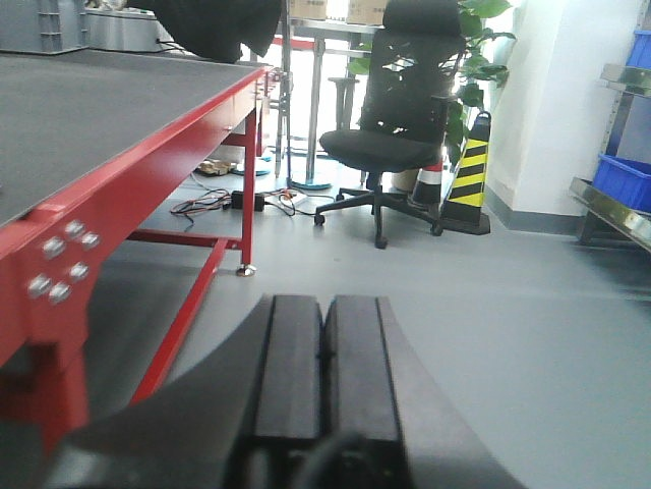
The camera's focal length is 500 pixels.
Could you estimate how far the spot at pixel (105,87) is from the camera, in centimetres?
Roughly 99.9 centimetres.

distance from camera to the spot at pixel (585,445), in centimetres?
Roughly 138.4 centimetres.

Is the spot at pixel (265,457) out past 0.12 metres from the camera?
No.

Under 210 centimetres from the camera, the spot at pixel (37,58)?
Yes.

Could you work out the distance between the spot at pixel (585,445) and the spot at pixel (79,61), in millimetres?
Roughly 1662 millimetres.

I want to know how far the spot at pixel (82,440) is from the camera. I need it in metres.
Roughly 0.066 metres.

